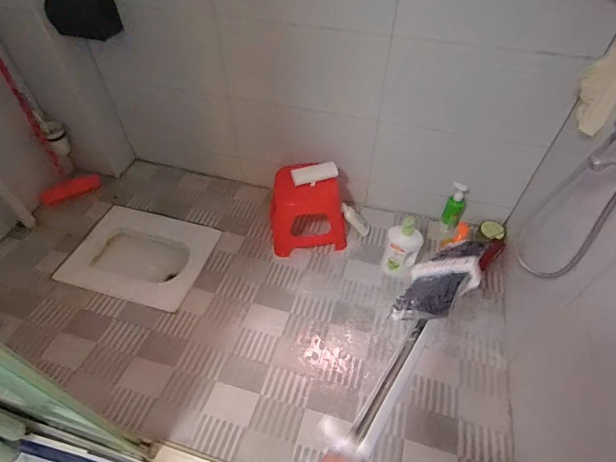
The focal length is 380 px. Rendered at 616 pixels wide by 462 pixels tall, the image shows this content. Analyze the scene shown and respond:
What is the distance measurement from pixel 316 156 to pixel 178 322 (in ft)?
3.104

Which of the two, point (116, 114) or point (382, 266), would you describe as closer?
point (382, 266)

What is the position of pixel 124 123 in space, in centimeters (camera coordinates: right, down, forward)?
(-86.5, -50.5, 177.1)

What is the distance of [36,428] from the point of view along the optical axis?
40.38 inches

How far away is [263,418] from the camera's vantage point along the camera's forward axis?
1132 mm

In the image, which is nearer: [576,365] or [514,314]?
[576,365]

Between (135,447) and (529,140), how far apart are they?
165.2cm

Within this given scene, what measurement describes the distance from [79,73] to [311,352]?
1468 mm

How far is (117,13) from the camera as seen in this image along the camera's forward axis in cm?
142.9

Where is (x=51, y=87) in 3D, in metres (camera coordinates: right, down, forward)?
(-1.069, -0.598, 1.567)

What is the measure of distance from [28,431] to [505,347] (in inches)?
56.50

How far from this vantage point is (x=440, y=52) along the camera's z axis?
1.467 metres

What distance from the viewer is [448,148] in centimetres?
162.0

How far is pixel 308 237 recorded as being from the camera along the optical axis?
152.6 centimetres

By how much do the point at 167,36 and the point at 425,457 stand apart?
5.716 ft

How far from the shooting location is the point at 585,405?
31.89 inches

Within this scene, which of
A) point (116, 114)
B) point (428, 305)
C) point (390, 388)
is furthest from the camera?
point (116, 114)

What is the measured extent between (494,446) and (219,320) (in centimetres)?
94.5

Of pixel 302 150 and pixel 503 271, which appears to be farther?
pixel 302 150

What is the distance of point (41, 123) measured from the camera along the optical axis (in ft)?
5.144

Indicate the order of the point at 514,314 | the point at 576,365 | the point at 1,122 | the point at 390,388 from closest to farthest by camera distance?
the point at 390,388 → the point at 576,365 → the point at 514,314 → the point at 1,122

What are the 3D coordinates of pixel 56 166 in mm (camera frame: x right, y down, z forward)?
(-1123, -286, 1680)

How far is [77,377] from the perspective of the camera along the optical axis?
120.8 centimetres
